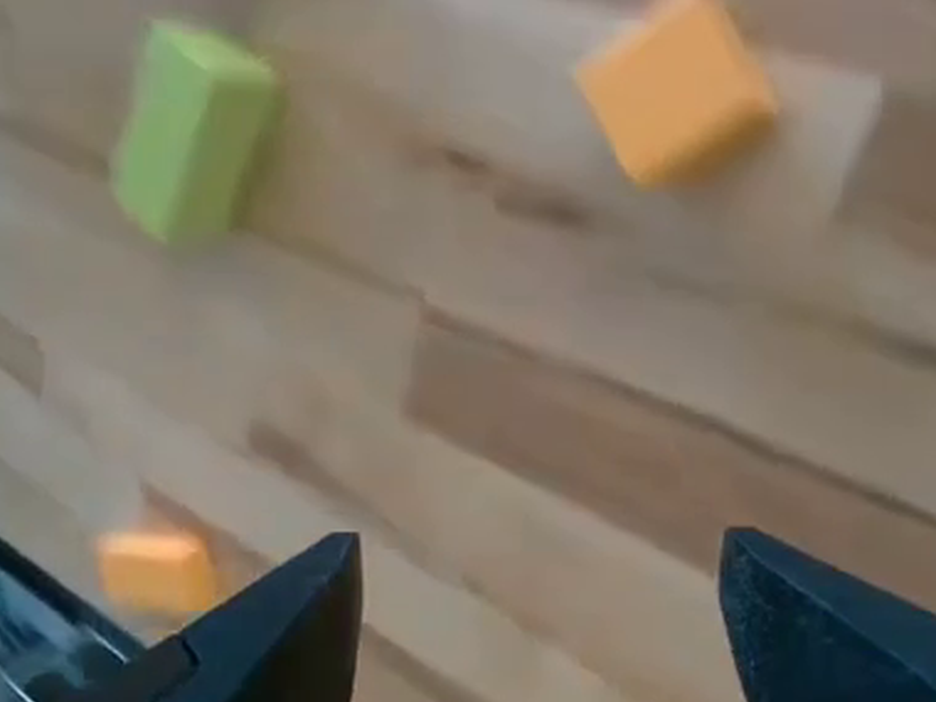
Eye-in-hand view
Prompt: Homework: given the wrist camera view, must the robot's hand move up or down to point directly at the green brick at (x=193, y=129)?
Response: Up

Prompt: tool tip to the orange cube at (x=671, y=82), in tool frame
Response: Right 3.2 centimeters; up 6.5 centimeters; forward 9.0 centimeters

Prompt: Would you need to slide right to line up with the green brick at (x=193, y=129)? Return a boolean.
Response: False

Prompt: How far is it, along the gripper's heading, from the fingertips to the green brick at (x=193, y=129)?
Response: 16.5 centimeters

